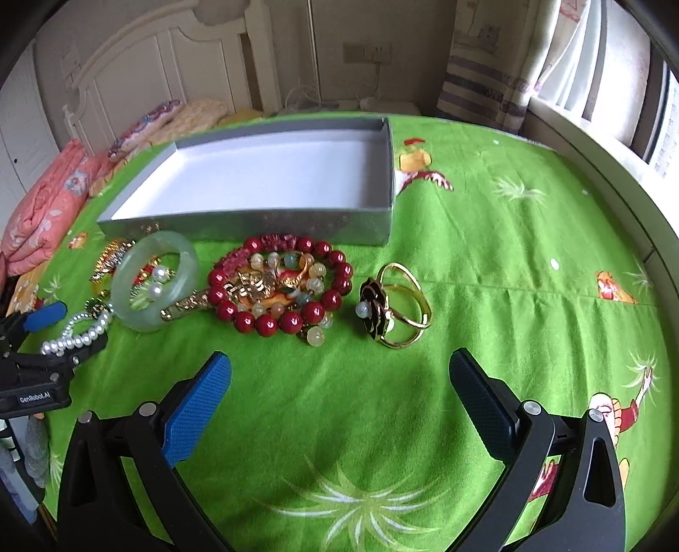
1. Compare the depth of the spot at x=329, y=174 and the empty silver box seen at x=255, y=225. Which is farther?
the spot at x=329, y=174
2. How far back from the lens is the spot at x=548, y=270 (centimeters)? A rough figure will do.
roughly 15 cm
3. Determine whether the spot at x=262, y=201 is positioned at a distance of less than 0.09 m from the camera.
no
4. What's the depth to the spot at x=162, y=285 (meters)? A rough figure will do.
roughly 0.16 m
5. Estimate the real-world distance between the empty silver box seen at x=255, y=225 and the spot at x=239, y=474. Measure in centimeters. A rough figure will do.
roughly 15 cm
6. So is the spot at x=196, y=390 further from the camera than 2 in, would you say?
yes
